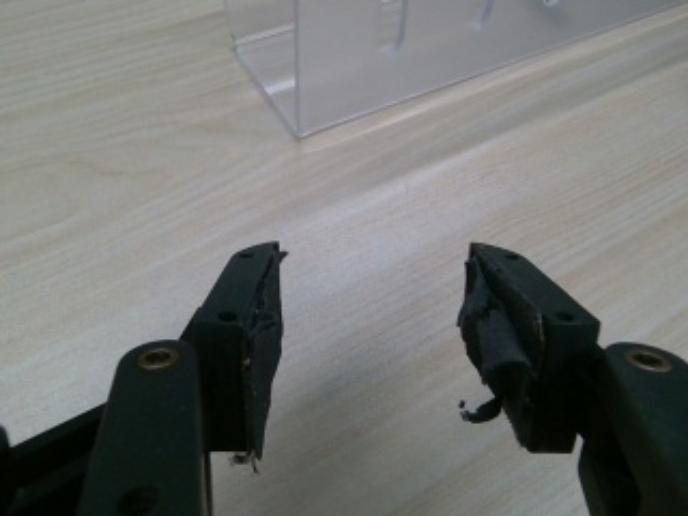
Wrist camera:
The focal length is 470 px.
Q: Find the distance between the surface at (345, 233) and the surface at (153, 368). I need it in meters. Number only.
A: 0.096
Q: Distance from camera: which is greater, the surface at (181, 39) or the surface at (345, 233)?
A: surface at (181, 39)
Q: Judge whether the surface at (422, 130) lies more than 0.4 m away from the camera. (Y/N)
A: N
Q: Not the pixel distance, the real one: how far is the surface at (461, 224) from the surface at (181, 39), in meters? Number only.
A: 0.148
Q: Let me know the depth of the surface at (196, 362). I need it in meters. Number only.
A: 0.068
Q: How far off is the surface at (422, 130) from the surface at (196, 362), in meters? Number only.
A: 0.142
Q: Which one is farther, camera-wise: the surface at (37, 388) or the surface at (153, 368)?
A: surface at (37, 388)
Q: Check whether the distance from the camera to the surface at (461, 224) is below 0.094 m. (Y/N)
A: N
